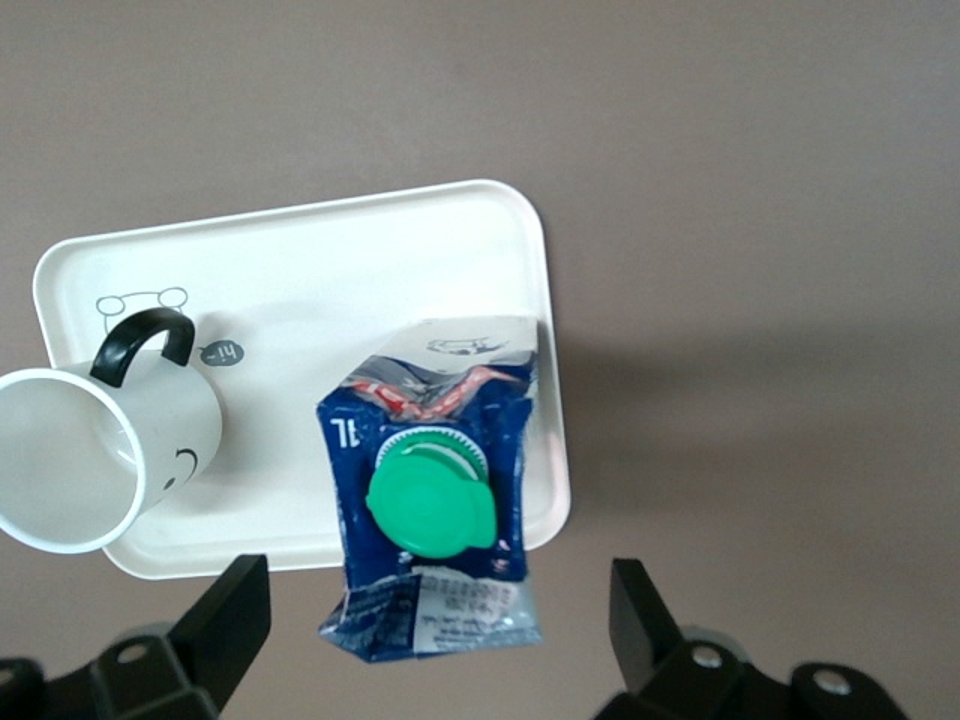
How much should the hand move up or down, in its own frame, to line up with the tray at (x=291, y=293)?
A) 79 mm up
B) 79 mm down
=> A
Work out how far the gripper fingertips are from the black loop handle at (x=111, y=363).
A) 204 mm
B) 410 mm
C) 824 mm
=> A
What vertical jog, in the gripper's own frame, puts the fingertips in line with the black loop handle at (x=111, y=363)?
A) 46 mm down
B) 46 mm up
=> B
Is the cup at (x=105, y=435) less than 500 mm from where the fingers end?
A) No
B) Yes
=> B
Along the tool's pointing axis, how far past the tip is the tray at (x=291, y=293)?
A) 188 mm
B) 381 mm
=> A
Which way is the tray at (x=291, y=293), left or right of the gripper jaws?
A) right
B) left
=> B
